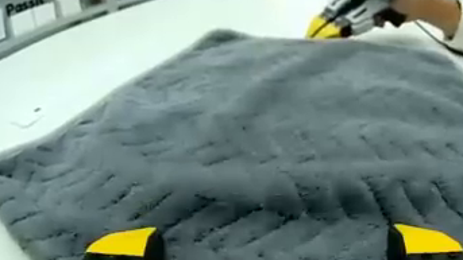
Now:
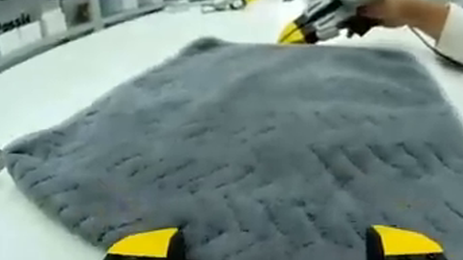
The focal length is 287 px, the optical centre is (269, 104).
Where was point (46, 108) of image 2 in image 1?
[90, 73]
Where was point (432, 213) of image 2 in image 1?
[445, 140]
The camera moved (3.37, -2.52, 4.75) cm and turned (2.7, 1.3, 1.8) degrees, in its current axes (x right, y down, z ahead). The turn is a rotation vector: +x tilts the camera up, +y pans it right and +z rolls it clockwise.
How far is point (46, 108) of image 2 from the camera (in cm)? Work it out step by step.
Same point in image 1: (90, 73)
Lens distortion: too large to triangulate
Depth ≈ 29.7 cm
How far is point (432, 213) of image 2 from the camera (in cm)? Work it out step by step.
Same point in image 1: (445, 140)
Lens distortion: too large to triangulate
Depth ≈ 11.5 cm
